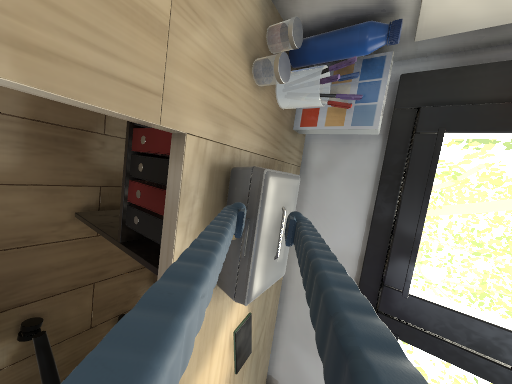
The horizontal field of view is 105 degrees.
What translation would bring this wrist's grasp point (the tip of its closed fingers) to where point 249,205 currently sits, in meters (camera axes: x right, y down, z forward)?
(-0.025, -0.024, 0.041)

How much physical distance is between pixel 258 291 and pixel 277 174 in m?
0.221

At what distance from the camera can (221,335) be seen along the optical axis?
440mm

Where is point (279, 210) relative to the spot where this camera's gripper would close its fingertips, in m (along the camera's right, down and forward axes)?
(0.032, -0.011, 0.087)

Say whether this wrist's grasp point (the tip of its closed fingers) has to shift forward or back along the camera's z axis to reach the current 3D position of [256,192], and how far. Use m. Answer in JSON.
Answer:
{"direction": "forward", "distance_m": 0.034}

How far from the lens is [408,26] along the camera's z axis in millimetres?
404

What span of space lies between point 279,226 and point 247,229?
88mm

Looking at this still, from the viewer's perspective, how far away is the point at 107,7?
0.188 meters

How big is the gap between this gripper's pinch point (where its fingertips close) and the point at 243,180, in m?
0.091

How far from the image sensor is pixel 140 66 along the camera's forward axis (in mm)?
220

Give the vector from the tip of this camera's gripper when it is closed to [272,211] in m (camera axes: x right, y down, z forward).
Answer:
(0.016, -0.012, 0.063)

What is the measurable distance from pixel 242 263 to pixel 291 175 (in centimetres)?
19.9

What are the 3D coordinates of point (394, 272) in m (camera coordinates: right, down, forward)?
(0.341, 0.198, 0.488)

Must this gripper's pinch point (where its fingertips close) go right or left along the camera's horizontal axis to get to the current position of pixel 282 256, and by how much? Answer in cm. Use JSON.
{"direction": "right", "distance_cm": 4.5}

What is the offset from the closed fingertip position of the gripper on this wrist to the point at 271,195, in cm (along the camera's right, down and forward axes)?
(1.3, -4.1, 5.0)

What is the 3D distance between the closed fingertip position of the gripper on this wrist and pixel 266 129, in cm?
24.2

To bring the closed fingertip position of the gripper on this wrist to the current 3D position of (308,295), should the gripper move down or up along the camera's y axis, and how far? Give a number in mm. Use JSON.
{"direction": "down", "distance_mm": 24}

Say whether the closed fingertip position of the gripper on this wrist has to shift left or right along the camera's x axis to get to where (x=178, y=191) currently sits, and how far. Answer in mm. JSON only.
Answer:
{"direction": "left", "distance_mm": 128}

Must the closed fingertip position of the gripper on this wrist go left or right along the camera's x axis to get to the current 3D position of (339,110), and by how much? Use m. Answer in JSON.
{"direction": "right", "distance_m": 0.194}

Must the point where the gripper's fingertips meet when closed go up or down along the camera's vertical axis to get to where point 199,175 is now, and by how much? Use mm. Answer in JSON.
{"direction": "up", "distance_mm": 73}
